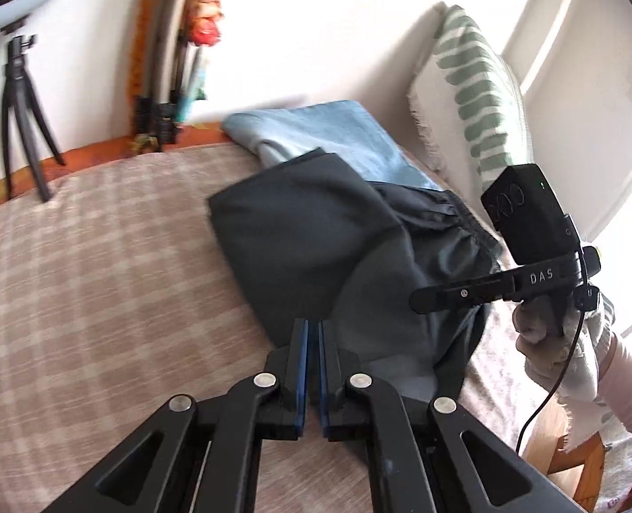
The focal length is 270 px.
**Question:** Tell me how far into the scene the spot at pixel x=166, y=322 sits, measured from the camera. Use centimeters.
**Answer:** 17.5

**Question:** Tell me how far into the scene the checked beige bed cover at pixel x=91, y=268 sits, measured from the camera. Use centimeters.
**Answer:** 17.3

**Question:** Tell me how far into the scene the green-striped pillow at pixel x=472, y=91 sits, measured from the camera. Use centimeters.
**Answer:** 43.7

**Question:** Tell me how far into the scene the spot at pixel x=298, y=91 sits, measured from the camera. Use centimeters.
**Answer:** 41.9

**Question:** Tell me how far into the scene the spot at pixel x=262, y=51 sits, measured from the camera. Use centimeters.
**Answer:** 32.3

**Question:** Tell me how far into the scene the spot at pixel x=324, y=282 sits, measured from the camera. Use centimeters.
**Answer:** 20.4

